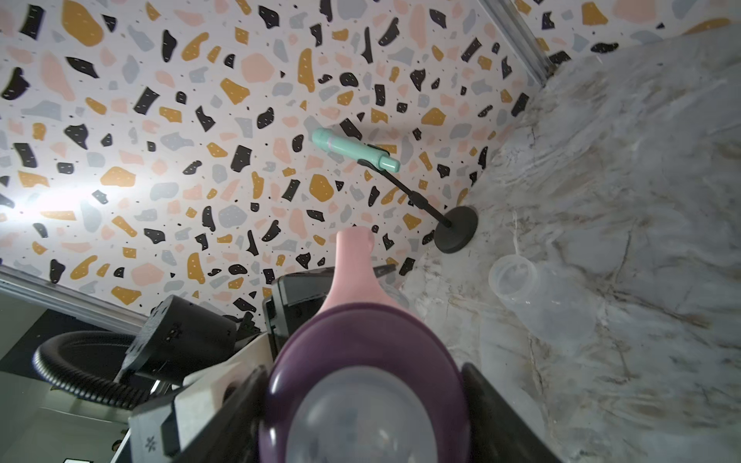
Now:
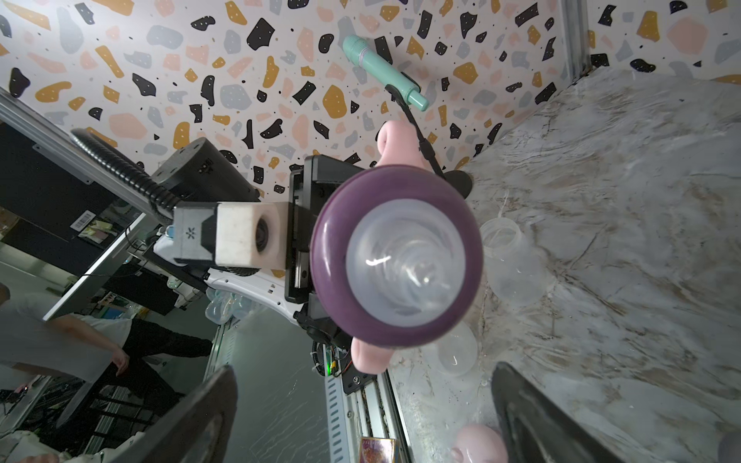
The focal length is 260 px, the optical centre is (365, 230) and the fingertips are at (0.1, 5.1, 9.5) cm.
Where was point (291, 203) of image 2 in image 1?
[270, 334]
